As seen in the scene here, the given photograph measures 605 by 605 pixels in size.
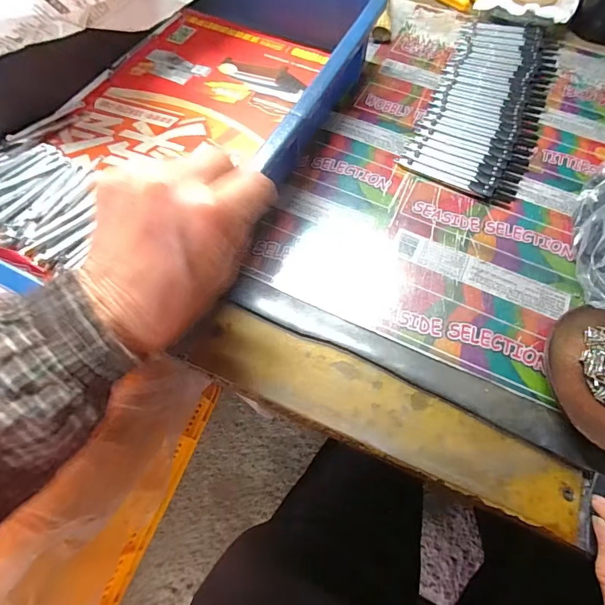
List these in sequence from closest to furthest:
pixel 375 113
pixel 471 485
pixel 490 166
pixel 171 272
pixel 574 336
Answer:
pixel 171 272 → pixel 471 485 → pixel 574 336 → pixel 490 166 → pixel 375 113

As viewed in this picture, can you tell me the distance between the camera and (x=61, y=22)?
357mm

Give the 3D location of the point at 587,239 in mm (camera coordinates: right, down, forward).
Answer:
(241, -53, 313)

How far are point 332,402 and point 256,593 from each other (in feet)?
0.78

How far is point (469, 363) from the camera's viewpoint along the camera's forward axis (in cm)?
29.5

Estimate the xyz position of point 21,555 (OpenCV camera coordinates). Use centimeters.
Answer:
(-27.1, 24.5, 42.6)

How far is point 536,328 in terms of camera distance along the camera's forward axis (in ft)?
1.01

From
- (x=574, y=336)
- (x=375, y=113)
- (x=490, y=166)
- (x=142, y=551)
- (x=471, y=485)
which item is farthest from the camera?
(x=142, y=551)

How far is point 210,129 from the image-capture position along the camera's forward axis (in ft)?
1.34

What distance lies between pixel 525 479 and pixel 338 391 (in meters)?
0.14

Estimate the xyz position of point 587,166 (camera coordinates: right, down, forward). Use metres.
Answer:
(0.291, -0.139, 0.374)

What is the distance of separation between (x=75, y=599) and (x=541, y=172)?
0.72m

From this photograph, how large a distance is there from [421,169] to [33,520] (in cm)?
51.1

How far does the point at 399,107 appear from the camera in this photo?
0.42 meters

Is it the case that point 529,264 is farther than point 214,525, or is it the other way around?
point 214,525

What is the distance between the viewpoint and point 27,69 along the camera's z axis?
0.39 m

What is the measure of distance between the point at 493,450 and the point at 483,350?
0.07 m

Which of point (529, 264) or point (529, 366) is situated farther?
point (529, 264)

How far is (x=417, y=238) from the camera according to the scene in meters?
0.35

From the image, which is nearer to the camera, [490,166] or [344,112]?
[490,166]

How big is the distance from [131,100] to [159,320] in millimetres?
351

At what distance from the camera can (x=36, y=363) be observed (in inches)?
6.93

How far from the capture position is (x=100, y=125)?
1.368 ft
